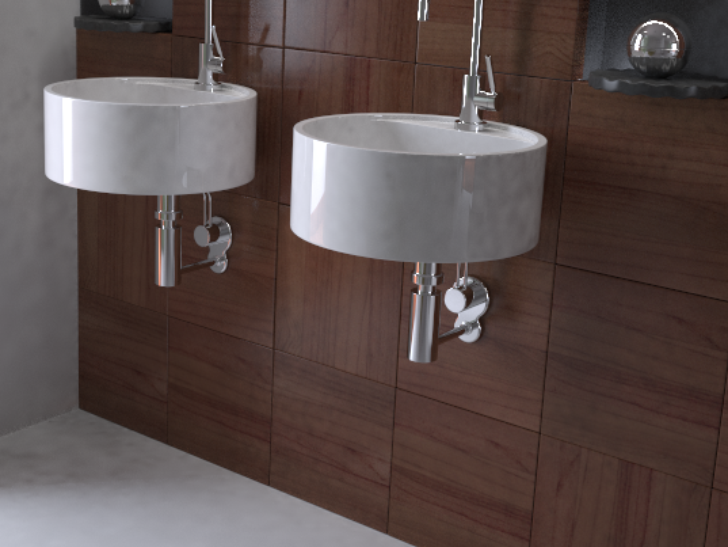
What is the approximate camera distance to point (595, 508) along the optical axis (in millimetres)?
2162

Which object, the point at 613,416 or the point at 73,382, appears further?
the point at 73,382

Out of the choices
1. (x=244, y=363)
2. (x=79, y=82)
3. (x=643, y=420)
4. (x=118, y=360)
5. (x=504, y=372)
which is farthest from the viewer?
(x=118, y=360)

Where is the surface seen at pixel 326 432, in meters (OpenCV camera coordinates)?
(-0.08, 0.33, 2.51)

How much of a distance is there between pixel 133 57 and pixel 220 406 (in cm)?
80

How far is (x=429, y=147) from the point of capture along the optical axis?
83.7 inches

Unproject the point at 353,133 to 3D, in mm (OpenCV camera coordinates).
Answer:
(-20, -249, 2137)

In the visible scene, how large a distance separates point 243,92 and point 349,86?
243 millimetres

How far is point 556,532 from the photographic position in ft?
7.29

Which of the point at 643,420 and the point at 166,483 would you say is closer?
the point at 643,420

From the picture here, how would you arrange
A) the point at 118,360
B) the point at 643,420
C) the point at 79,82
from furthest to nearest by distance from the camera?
the point at 118,360 > the point at 79,82 > the point at 643,420

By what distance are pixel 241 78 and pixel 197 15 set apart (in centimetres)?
18

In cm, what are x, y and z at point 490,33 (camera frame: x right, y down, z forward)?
(22, -42, 210)

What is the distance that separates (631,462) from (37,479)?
1278 millimetres

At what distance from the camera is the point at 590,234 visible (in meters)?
2.06

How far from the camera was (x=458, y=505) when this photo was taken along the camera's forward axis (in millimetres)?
2342

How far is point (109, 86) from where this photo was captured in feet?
8.14

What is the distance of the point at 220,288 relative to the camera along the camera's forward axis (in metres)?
2.61

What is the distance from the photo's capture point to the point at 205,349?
2678mm

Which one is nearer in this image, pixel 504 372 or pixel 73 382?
pixel 504 372

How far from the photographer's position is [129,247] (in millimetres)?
2766

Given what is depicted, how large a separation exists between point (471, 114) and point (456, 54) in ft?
0.45

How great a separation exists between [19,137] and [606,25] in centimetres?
134
